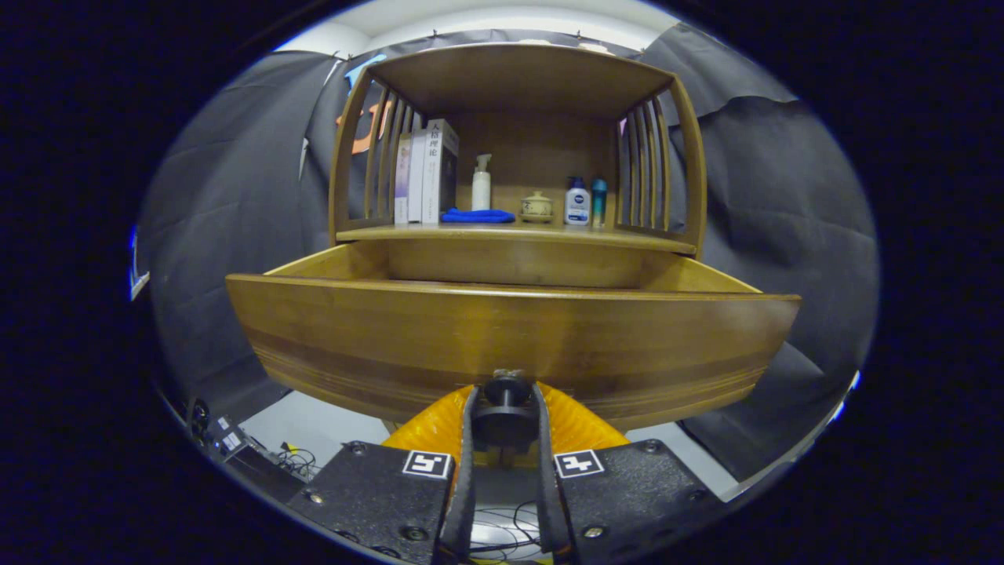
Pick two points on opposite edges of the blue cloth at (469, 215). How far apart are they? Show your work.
Actual size ≈ 14.8 cm
Edges: (443, 215), (514, 215)
Size in the image = 514 − 443 = 71 px
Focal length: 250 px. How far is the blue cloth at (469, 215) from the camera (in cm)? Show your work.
Depth = focal length × actual size ÷ size in the image = 250 × 14.8 ÷ 71 = 52.1 cm
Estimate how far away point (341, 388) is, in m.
0.156
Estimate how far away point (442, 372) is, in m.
0.142
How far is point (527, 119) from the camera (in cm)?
53.8
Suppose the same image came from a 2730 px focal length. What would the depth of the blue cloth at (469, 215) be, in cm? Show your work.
Depth = focal length × actual size ÷ size in the image = 2730 × 14.8 ÷ 71 = 569.1 cm
